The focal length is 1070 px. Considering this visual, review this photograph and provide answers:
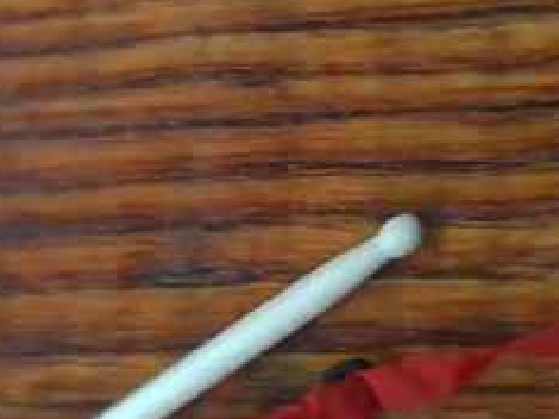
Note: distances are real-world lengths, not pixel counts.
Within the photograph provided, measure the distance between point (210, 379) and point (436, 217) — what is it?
0.107 metres

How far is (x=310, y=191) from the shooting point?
1.342ft

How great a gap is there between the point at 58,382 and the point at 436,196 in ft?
0.550

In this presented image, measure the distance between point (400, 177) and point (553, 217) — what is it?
5.8 cm

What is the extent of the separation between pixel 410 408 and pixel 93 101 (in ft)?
0.559

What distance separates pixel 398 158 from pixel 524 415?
107 mm

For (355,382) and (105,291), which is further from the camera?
(105,291)

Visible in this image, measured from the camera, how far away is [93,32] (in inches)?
16.48

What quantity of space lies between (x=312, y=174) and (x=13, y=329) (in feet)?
0.447

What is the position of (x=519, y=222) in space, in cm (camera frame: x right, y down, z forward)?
(8.9, 0.5, 39.6)

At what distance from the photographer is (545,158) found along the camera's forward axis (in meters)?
0.393

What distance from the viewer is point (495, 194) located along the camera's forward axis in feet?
1.303

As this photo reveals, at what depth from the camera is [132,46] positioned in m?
0.416

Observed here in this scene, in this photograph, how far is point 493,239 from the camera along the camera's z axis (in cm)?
39.9

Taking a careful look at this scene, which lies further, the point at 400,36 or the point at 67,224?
the point at 67,224

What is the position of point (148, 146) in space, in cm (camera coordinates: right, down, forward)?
(-5.1, -2.5, 41.9)

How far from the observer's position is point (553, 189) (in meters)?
0.393

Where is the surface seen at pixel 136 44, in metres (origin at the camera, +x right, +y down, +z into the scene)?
(-0.055, -0.064, 0.416)

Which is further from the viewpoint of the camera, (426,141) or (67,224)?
(67,224)

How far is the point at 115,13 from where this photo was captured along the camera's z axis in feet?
1.367

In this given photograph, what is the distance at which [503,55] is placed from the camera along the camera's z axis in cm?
39.2
